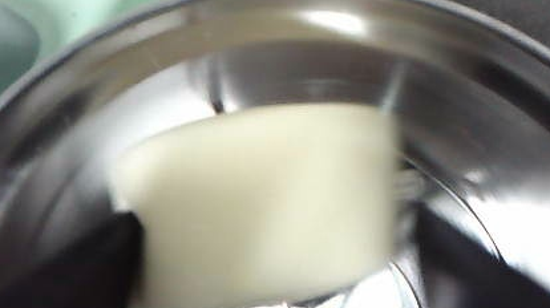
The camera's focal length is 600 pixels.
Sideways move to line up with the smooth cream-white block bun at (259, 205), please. 0.4 centimetres left
